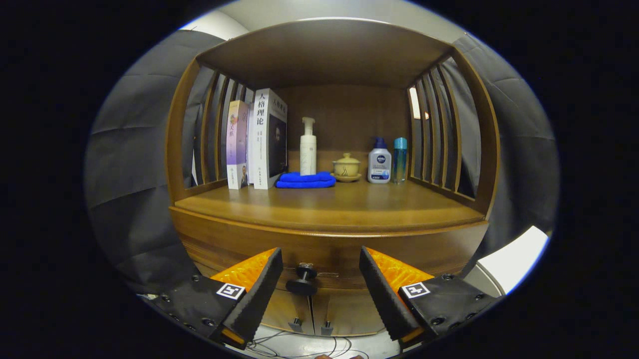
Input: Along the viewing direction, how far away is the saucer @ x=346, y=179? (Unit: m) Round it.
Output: 0.42 m
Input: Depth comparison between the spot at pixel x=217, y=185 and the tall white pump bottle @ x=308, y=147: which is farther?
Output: the tall white pump bottle @ x=308, y=147
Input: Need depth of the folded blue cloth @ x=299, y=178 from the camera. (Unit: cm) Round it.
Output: 36 cm
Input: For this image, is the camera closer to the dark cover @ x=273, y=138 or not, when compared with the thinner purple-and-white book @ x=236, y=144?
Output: no
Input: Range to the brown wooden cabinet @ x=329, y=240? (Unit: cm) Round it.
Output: 17 cm
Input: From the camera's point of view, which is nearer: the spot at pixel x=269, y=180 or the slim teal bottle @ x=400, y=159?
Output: the spot at pixel x=269, y=180
